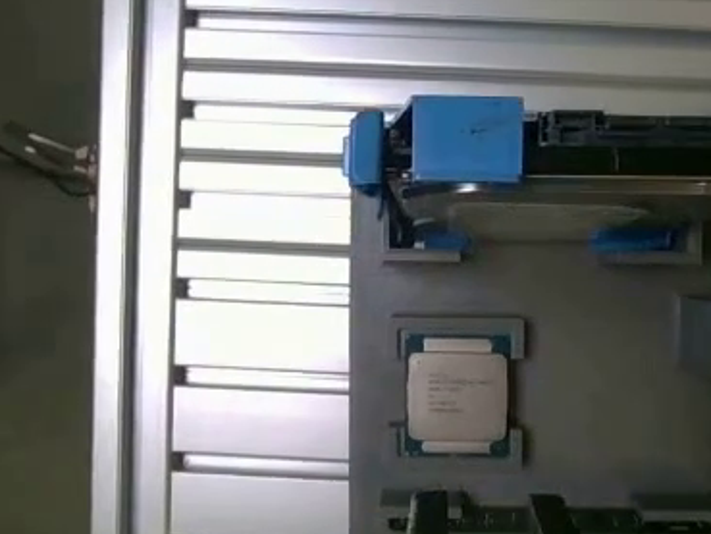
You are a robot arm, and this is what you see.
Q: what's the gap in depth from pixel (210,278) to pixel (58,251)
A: 86.7 cm
